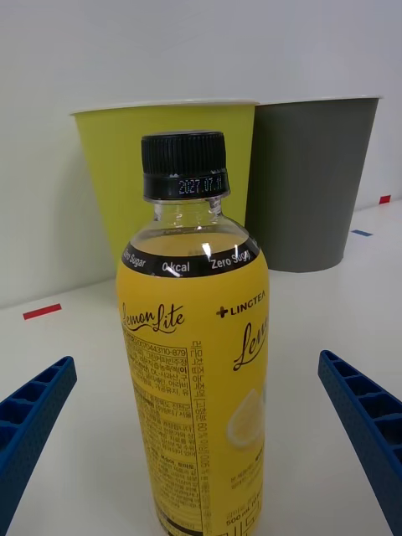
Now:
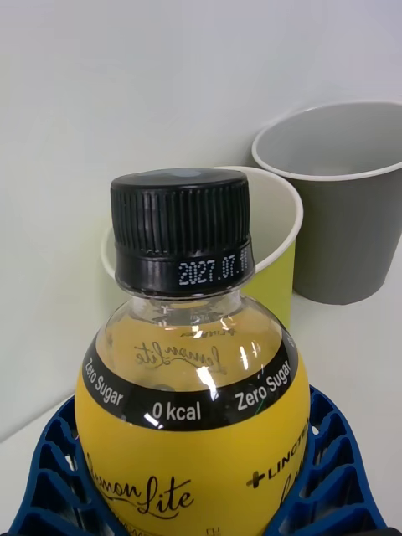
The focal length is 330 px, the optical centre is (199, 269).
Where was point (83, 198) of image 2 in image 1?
[71, 85]
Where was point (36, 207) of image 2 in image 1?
[26, 70]
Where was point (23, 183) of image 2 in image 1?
[22, 43]
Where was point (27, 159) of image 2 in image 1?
[32, 23]
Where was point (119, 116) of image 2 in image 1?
[121, 30]
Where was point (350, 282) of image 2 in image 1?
[307, 241]
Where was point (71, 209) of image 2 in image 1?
[57, 90]
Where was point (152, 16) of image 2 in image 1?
out of view
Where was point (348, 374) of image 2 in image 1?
[298, 312]
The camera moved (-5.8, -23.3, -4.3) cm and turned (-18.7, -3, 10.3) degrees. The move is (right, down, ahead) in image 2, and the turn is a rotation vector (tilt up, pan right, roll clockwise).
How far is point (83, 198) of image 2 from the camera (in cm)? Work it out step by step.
In image 1: (71, 85)
Lens distortion: small
With the camera's turn undone = (71, 85) rotated by (18.7, 3, -10.3) degrees = (9, -51)
Shift in y = -51 - 198 = -249 px
Pixels from centre = -51 - 269 = -320 px
Depth = (focal length * move down - pixels from centre * move ahead) / shift = (330 * (-23.3) - (-320) * (-4.3)) / (-249) = (-7689 - 1376) / (-249) = -9065 / (-249) = 36.4 cm
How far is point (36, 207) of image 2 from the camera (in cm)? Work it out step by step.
In image 1: (26, 70)
Lens distortion: small
With the camera's turn undone = (26, 70) rotated by (18.7, 3, -10.3) degrees = (-51, -61)
Shift in y = -61 - 207 = -268 px
Pixels from centre = -61 - 269 = -330 px
Depth = (focal length * move down - pixels from centre * move ahead) / shift = (330 * (-23.3) - (-330) * (-4.3)) / (-268) = (-7689 - 1419) / (-268) = -9108 / (-268) = 34.0 cm
